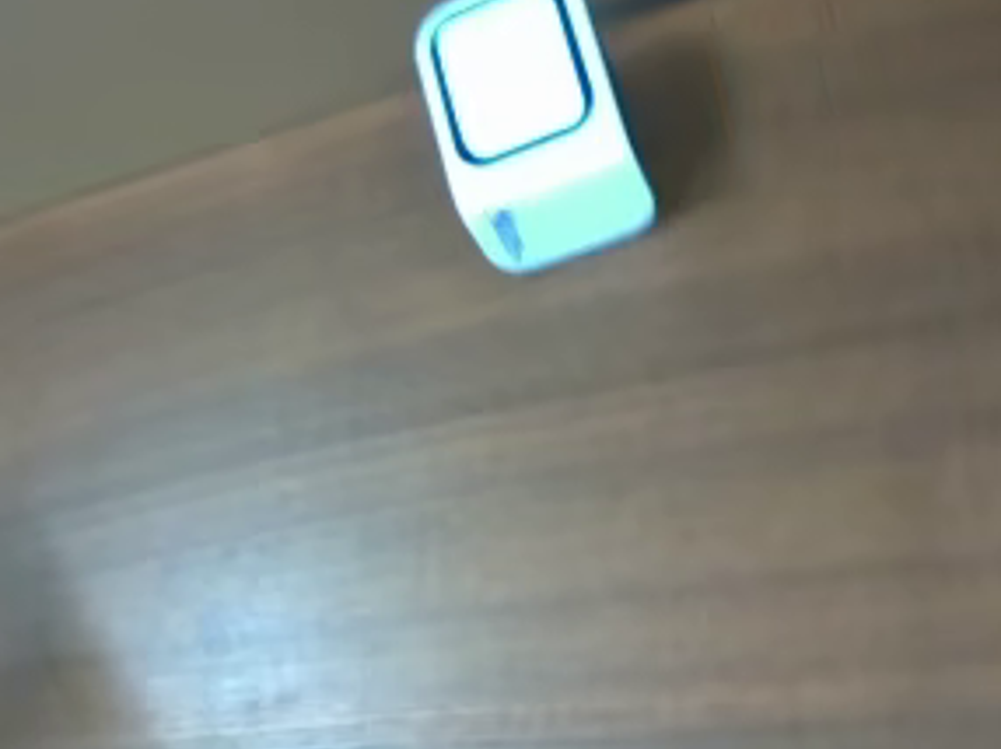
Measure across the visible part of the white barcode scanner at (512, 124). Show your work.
Physical size ≈ 8.9 cm
Edges: (439, 150), (610, 90)
Size in the image = √((610 - 439)² + (150 - 90)²) = 181 px
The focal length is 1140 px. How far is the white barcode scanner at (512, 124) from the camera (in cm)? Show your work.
Depth = focal length × physical size / size in the image = 1140 × 8.9 / 181 = 56.1 cm
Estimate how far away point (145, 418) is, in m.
0.662
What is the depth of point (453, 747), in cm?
48.6
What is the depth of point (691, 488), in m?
0.497
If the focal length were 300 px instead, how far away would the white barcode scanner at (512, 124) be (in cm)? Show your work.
Depth = focal length × physical size / size in the image = 300 × 8.9 / 181 = 14.8 cm
